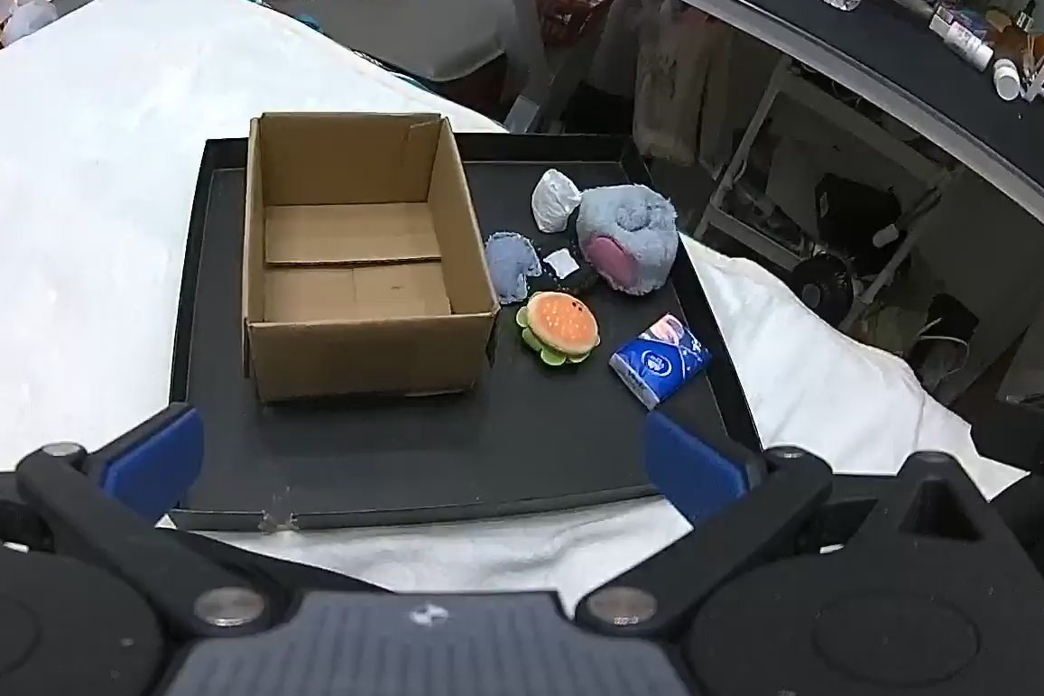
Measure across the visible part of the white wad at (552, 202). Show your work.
True span ~ 5.0 cm
Edge pixels: (539, 228), (567, 177)
Span in the image = sqrt((567 - 539)**2 + (228 - 177)**2) = 58 px
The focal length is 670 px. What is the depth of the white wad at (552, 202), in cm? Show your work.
Distance = focal length * true span / span in the image = 670 * 5.0 / 58 = 57.8 cm
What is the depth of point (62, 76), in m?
0.670
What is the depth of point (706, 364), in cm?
48.9
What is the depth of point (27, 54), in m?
0.697
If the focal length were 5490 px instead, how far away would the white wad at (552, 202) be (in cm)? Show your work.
Distance = focal length * true span / span in the image = 5490 * 5.0 / 58 = 473.3 cm
